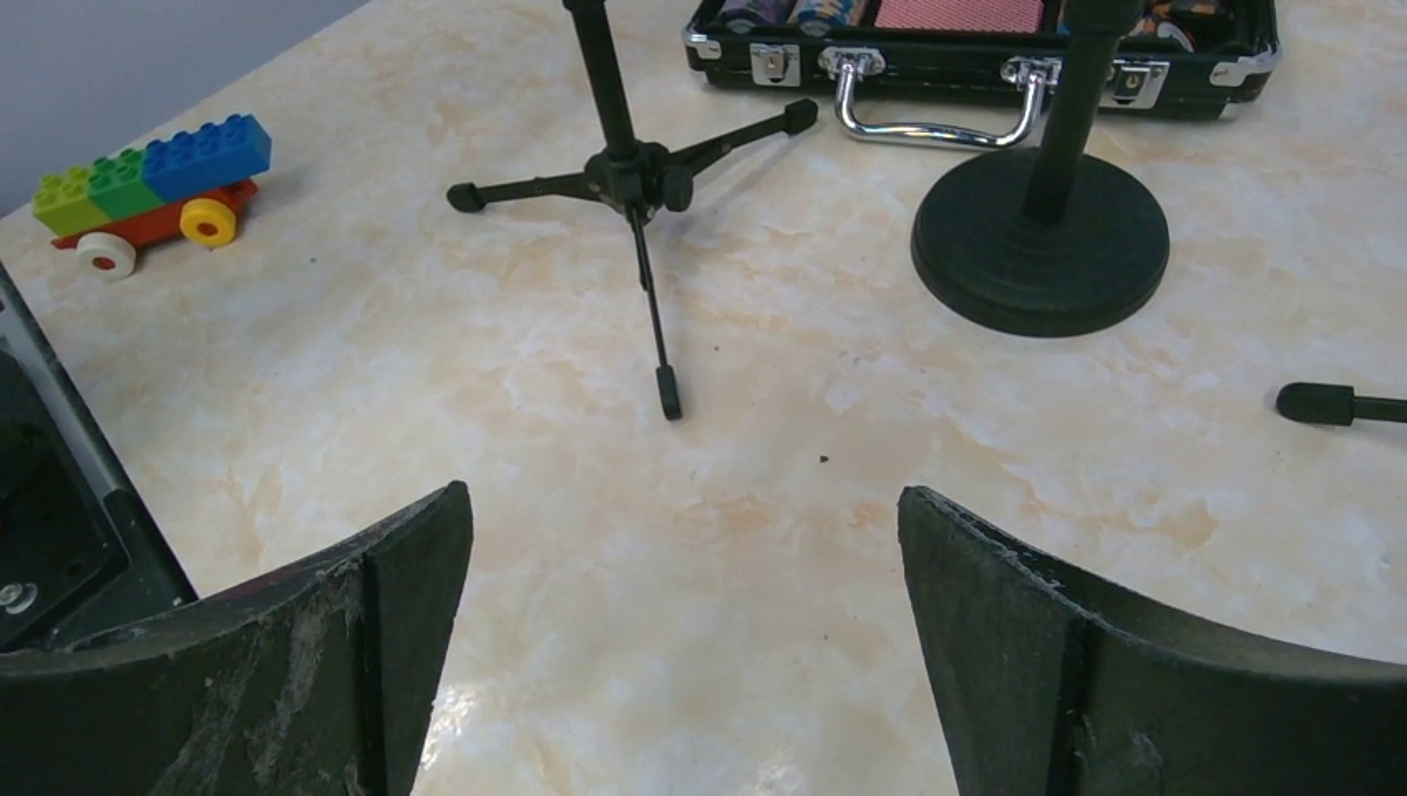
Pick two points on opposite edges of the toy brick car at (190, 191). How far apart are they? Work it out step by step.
Real span ≈ 12.7 cm
Edges: (58, 235), (270, 166)
Apparent span = √((270 − 58)² + (235 − 166)²) = 223 px
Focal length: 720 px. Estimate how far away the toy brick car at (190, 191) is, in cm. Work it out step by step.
Depth = focal length × real span / apparent span = 720 × 12.7 / 223 = 41.0 cm
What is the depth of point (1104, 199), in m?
0.318
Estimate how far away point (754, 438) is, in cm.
30.2
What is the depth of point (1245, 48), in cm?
33.0
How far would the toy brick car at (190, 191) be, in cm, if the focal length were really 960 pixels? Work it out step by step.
Depth = focal length × real span / apparent span = 960 × 12.7 / 223 = 54.7 cm
